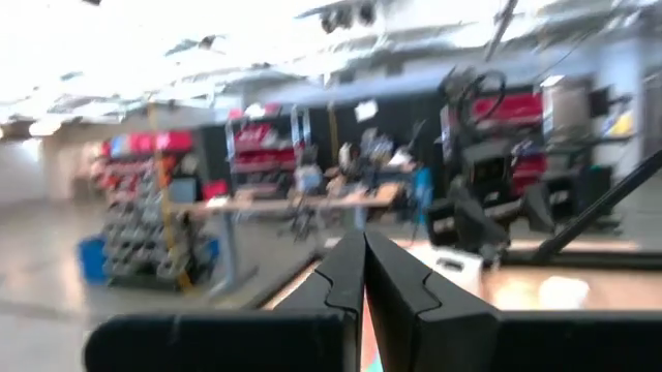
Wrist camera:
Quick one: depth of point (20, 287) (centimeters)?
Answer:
Approximately 321.1 cm.
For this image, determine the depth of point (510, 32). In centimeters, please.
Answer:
About 410.5 cm.
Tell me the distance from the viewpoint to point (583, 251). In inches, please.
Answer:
Point (583, 251) sits about 27.5 in away.
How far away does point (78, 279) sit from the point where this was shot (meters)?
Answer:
The depth is 3.324 m.
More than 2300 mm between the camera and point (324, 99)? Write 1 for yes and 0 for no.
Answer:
1
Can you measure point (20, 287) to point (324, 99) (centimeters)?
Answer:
Approximately 393.6 cm.
